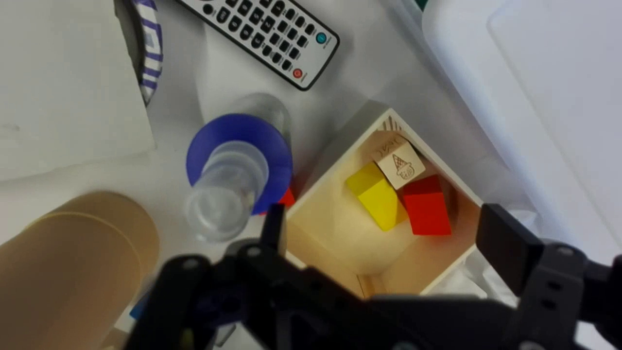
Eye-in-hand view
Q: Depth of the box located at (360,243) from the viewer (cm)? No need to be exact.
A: about 34 cm
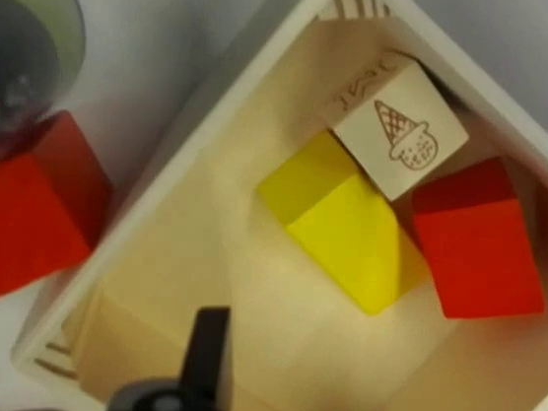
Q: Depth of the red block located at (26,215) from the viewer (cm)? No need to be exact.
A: about 17 cm
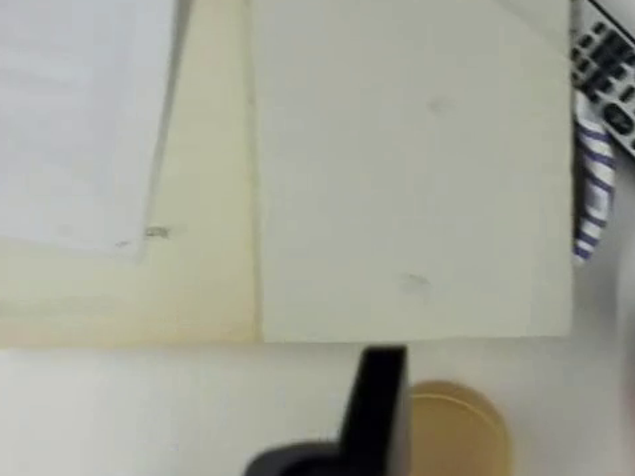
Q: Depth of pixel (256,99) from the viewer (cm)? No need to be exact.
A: about 56 cm
